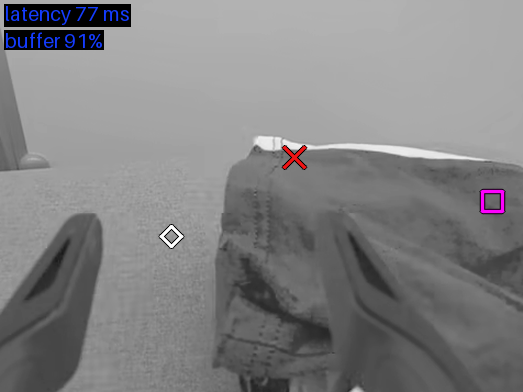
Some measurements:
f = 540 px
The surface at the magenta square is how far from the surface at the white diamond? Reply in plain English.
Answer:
The Euclidean distance from the surface at the white diamond to the surface at the magenta square measures 181 mm.
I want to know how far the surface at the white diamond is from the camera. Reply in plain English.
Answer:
The distance from the camera to the surface at the white diamond comes out to 339 mm.
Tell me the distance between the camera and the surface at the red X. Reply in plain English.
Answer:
Looking through the camera, the surface at the red X is about 266 mm away.
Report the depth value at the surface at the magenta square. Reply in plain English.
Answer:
The estimated depth of the surface at the magenta square from the camera is 256 mm.
